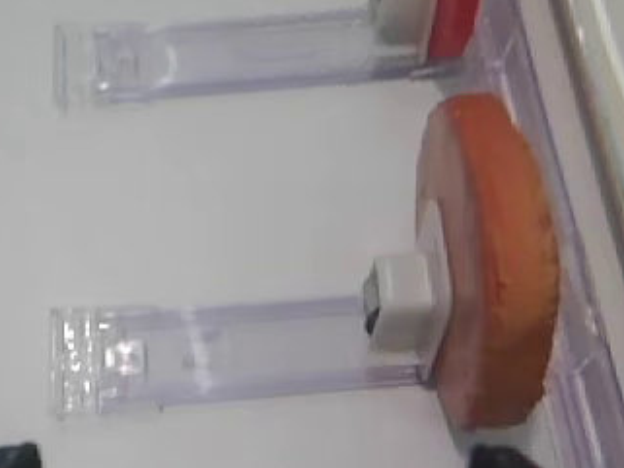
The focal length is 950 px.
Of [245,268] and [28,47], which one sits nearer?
[245,268]

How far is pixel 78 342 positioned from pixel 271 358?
0.067m

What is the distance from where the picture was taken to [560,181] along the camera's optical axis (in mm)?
360

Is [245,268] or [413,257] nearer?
[413,257]

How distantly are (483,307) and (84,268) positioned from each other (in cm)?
15.5

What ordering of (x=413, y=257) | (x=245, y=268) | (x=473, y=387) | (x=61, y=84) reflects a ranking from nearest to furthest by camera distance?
1. (x=473, y=387)
2. (x=413, y=257)
3. (x=245, y=268)
4. (x=61, y=84)

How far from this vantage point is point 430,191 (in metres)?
0.295

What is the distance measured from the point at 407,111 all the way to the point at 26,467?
0.945 ft

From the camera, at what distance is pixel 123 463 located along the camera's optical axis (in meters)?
0.304

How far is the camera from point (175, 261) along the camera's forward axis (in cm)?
34.0

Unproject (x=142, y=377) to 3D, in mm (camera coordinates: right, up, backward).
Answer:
(-57, -49, -318)

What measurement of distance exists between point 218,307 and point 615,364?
0.135 meters

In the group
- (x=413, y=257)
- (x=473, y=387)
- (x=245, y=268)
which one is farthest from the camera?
(x=245, y=268)

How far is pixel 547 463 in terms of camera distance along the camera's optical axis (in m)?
0.312

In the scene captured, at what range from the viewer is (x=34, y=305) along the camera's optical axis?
33.0cm

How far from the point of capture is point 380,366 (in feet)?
1.058

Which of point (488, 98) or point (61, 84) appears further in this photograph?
point (61, 84)

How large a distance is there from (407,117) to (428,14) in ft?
0.132

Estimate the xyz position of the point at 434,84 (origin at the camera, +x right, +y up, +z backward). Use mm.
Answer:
(48, 59, -384)

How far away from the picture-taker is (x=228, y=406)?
12.37 inches

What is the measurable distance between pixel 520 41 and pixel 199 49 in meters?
0.128

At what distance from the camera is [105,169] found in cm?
35.8

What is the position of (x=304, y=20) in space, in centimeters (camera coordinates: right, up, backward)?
(-0.3, 8.8, -39.5)
